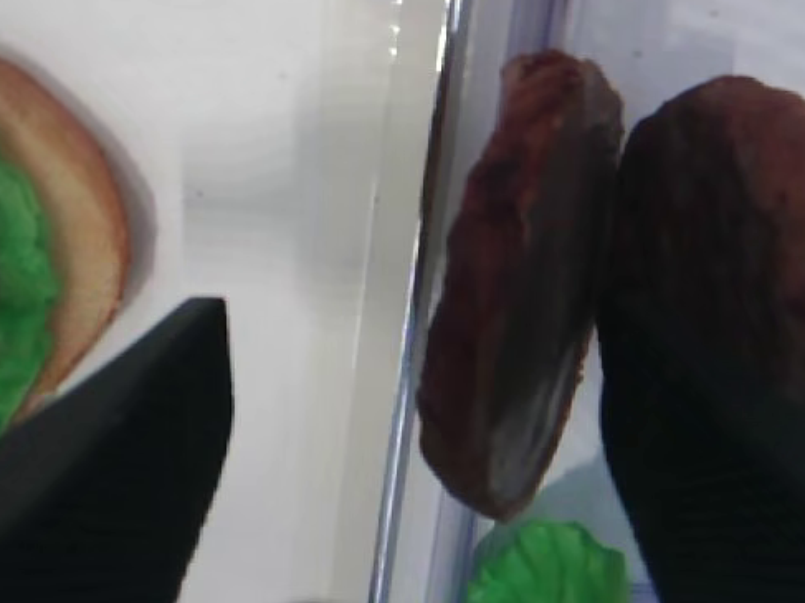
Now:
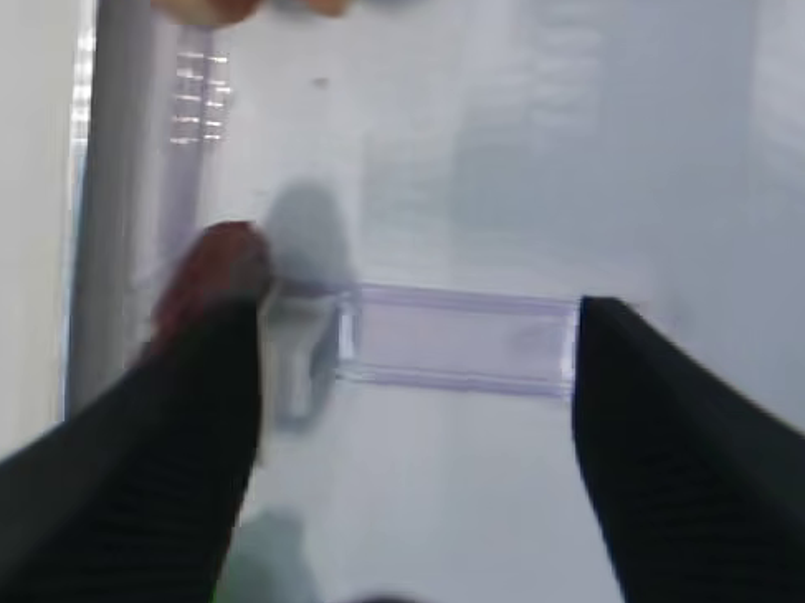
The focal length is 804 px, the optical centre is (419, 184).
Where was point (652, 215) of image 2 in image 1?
out of view
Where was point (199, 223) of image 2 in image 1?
hidden
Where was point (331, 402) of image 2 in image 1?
hidden
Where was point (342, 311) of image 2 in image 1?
hidden
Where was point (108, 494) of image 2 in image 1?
on the gripper
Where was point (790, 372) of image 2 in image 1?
out of view
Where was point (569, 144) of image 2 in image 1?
out of view
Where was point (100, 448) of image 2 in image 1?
on the gripper
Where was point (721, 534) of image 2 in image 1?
on the gripper
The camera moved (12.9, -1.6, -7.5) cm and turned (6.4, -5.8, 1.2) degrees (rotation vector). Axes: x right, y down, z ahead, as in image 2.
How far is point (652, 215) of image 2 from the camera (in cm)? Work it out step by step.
Match in image 1: out of view, so can't triangulate
Estimated depth: about 26.8 cm
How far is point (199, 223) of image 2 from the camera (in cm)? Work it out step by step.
Match in image 1: hidden, so can't triangulate
Estimated depth: about 27.0 cm
